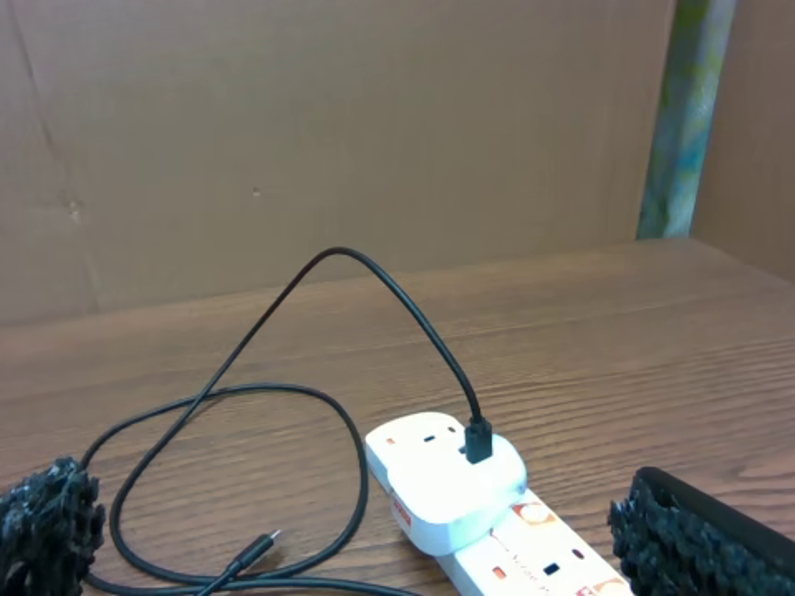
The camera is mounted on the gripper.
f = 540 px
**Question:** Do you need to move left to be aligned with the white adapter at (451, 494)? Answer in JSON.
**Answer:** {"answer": false}

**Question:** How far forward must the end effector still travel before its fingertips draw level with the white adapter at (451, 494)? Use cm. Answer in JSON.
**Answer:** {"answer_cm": 12.8}

